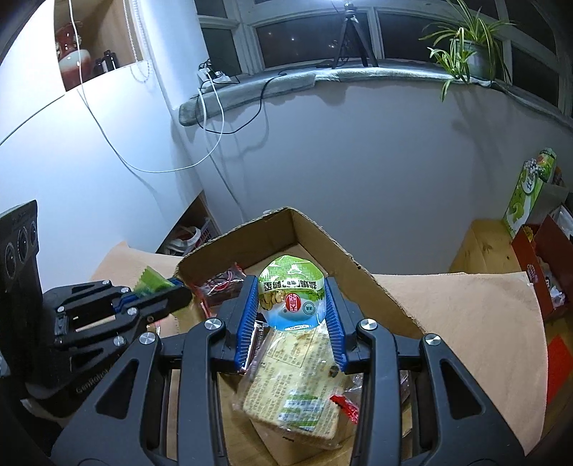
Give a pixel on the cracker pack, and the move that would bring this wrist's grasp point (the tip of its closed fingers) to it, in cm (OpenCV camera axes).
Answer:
(300, 387), offset (0.9, 9.0, 1.0)

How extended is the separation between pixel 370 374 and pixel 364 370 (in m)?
0.012

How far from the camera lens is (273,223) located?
0.272m

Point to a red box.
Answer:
(537,265)

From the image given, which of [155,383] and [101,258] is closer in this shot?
[155,383]

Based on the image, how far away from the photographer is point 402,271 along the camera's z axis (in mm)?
788

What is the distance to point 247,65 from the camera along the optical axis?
3.277ft

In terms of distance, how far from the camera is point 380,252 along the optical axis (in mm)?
748

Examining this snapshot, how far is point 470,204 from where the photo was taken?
0.515m

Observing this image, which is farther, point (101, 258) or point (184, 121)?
point (184, 121)

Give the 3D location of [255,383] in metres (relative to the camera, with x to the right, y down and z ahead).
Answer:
(-0.026, 0.126, 0.143)

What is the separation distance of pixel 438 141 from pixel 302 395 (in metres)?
0.592

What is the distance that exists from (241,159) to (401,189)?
1.573 ft

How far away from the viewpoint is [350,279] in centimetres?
20.8

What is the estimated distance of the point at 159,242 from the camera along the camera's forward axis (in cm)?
57.9

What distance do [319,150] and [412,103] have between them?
0.902 feet

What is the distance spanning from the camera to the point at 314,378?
5.63 inches

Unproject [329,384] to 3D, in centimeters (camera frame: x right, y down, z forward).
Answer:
(3.3, 12.3, 13.8)

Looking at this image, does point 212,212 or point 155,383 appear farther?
point 212,212
